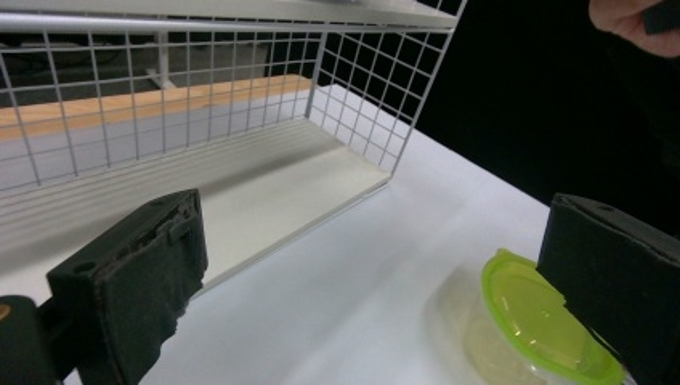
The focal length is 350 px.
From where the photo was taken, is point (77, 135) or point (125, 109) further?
point (125, 109)

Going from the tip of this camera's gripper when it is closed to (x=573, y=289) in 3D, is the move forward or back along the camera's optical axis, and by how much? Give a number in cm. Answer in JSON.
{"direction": "back", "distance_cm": 3.3}

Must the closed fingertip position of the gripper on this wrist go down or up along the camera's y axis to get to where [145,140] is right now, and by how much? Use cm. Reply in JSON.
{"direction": "up", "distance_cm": 6.0}

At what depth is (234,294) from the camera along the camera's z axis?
0.26m

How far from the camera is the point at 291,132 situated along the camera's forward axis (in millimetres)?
446

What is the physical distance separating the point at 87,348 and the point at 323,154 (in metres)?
0.37

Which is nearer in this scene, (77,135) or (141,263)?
(141,263)

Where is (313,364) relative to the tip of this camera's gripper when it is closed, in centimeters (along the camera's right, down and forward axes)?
(-2.8, 11.1, 12.2)

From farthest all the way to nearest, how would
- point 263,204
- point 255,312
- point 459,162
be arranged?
1. point 459,162
2. point 263,204
3. point 255,312

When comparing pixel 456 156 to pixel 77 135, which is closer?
pixel 77 135

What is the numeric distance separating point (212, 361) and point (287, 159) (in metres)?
0.23

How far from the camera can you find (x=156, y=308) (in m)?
0.07

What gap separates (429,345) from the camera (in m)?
0.27

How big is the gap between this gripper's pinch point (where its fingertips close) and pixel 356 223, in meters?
0.25

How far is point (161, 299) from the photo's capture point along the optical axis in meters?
0.07

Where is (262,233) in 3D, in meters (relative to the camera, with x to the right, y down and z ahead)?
(-0.065, 0.036, 0.298)

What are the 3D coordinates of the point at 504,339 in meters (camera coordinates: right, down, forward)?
(0.106, 0.095, 0.221)

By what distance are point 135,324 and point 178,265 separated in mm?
17

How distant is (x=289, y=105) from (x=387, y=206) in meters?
0.23

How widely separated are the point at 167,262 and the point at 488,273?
0.24m

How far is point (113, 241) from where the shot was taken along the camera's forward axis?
0.206 ft

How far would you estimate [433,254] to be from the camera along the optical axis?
0.36 m

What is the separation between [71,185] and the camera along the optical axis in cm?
28.1

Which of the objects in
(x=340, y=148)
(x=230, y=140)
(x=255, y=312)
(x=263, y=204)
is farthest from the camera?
(x=340, y=148)

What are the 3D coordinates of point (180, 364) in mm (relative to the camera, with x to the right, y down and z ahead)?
(-97, 107, 212)

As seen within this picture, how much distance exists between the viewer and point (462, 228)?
1.330 feet
